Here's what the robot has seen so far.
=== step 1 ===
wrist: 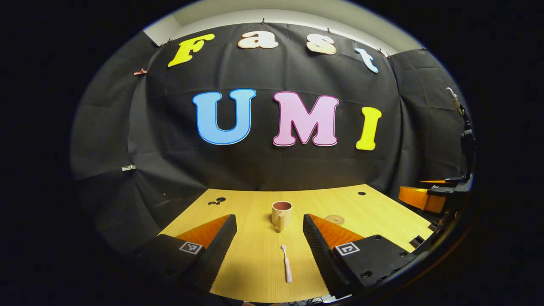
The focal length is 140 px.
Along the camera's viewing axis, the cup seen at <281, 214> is 418mm out.
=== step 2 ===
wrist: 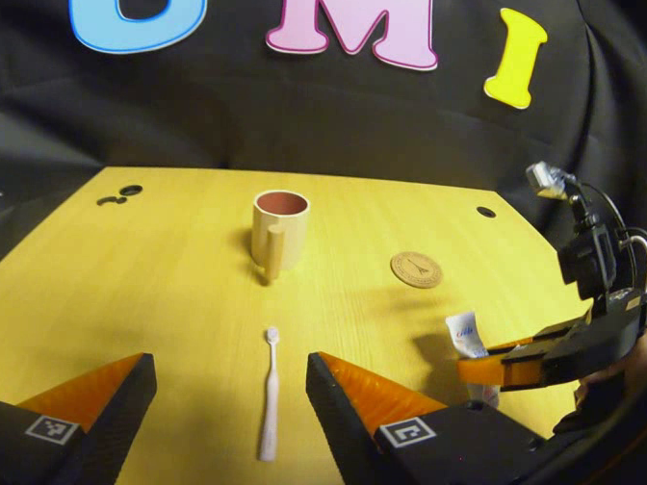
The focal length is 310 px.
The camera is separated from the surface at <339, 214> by 599mm.
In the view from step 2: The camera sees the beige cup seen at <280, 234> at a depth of 356mm.
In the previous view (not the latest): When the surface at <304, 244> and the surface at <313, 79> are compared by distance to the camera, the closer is the surface at <304, 244>.
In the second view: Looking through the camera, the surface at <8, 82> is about 317mm away.
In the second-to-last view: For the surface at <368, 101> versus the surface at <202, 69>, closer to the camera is the surface at <202, 69>.
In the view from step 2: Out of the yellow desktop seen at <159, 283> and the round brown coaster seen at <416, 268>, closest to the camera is the yellow desktop.
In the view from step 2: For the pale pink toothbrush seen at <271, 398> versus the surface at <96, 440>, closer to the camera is the surface at <96, 440>.
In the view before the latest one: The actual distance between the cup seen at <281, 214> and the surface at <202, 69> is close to 887mm.
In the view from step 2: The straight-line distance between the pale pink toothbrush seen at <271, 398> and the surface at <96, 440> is 226mm.
